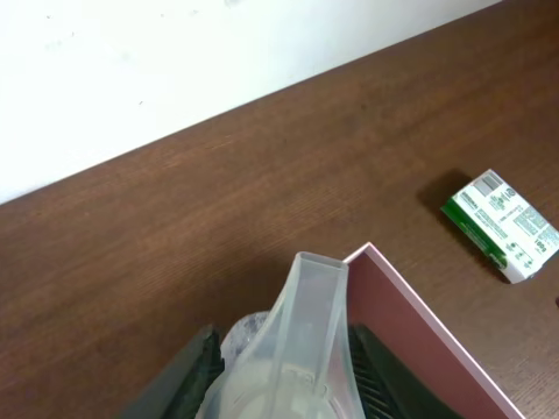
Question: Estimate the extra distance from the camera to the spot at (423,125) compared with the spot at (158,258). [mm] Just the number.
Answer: 77

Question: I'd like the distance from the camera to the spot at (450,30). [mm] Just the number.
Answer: 455

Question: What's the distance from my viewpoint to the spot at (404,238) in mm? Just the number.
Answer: 332

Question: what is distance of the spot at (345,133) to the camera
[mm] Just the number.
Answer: 380

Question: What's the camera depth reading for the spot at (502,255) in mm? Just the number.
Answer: 303

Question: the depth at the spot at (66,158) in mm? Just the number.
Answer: 328

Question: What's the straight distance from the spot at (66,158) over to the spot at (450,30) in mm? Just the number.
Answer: 448

